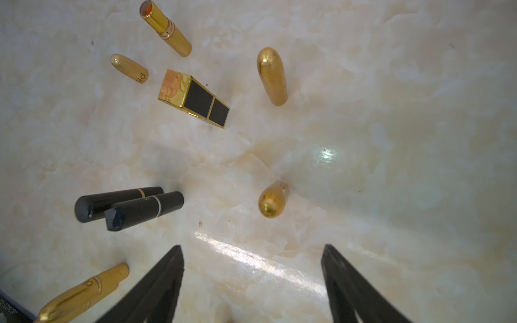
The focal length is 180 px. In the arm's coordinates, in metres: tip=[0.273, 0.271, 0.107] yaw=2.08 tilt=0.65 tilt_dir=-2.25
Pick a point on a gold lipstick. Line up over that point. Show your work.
Gold lipstick: pixel (270, 66)
Spot straight below the gripper: (277, 222)
Offset right in the image ≈ 0.007 m (measured parallel to the ground, though from here the point appears left of the landing spot)
Offset up in the image ≈ 0.109 m
Image right, in the arm's axes = (cos(yaw), sin(yaw)) = (cos(2.08), sin(2.08)) = (-0.487, 0.873)
Image up, in the arm's axes = (-sin(yaw), cos(yaw)) = (-0.873, -0.487)
Move = offset right × image right + offset up × image up = 0.007 × (-0.487, 0.873) + 0.109 × (-0.873, -0.487) = (-0.099, -0.047) m
New position = tip + move = (0.273, 0.271) + (-0.099, -0.047) = (0.174, 0.224) m
Length of the move = √((-0.099)² + (-0.047)²) = 0.110 m
Lined up before moving (within 0.02 m)? 0.110 ≥ 0.02, so no
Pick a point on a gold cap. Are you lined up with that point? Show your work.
Gold cap: pixel (126, 65)
Spot straight below the gripper: (277, 222)
Offset right in the image ≈ -0.163 m
Offset up in the image ≈ 0.157 m
Image right, in the arm's axes = (cos(yaw), sin(yaw)) = (cos(2.08), sin(2.08)) = (-0.487, 0.873)
Image up, in the arm's axes = (-sin(yaw), cos(yaw)) = (-0.873, -0.487)
Move = offset right × image right + offset up × image up = -0.163 × (-0.487, 0.873) + 0.157 × (-0.873, -0.487) = (-0.058, -0.219) m
New position = tip + move = (0.273, 0.271) + (-0.058, -0.219) = (0.215, 0.052) m
Length of the move = √((-0.058)² + (-0.219)²) = 0.227 m
Lined up (within 0.02 m)? 0.227 ≥ 0.02, so no
